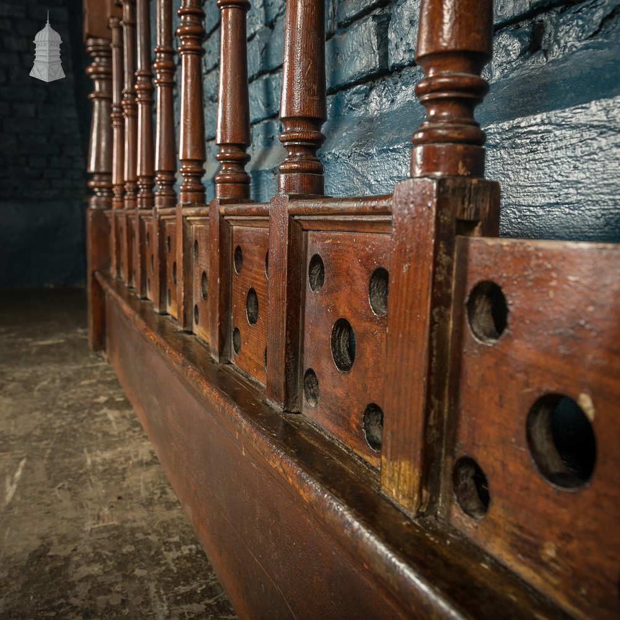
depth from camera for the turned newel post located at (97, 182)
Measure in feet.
5.9 feet
